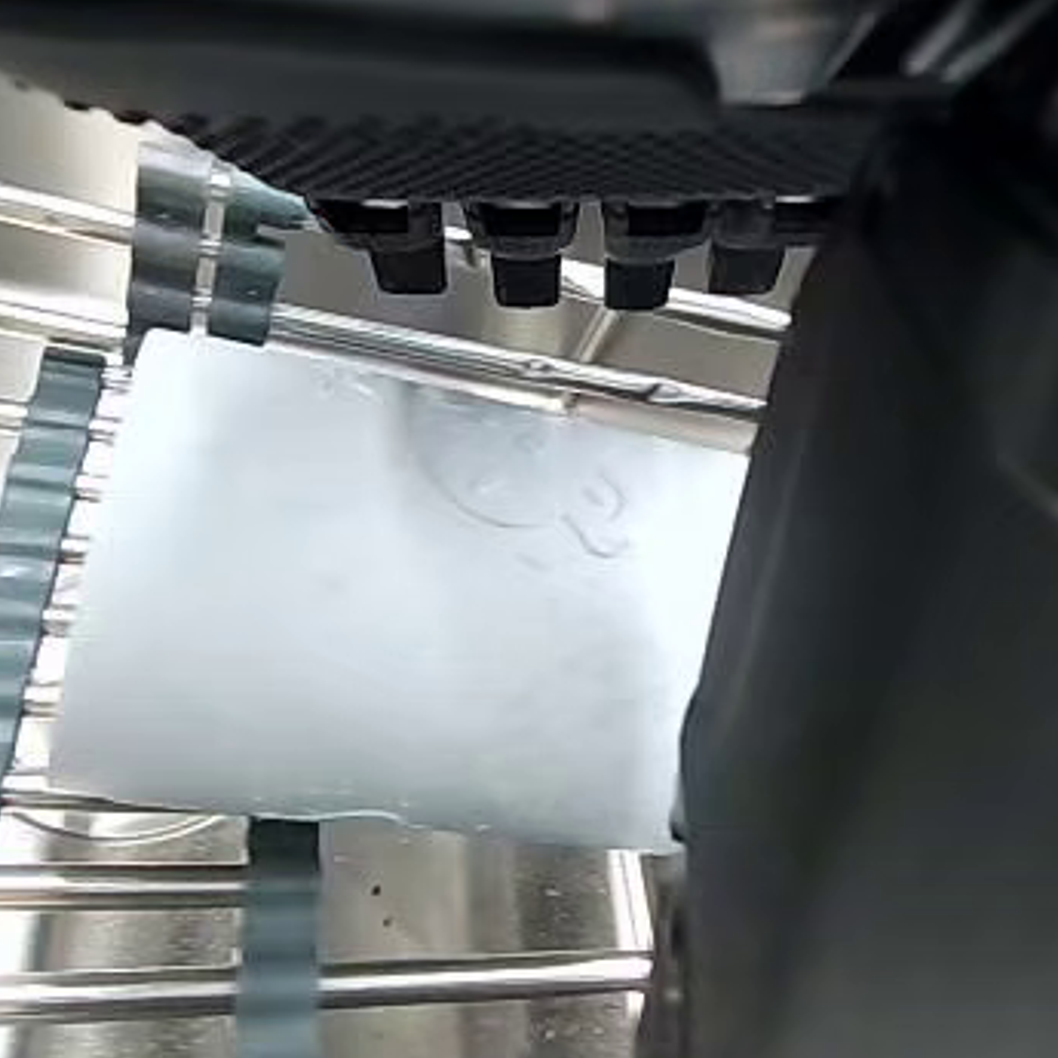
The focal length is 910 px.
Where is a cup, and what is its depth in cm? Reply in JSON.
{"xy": [384, 621], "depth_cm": 15.8}
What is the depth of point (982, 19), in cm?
4.9
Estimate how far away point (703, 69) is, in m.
0.053
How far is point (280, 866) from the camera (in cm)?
15.1
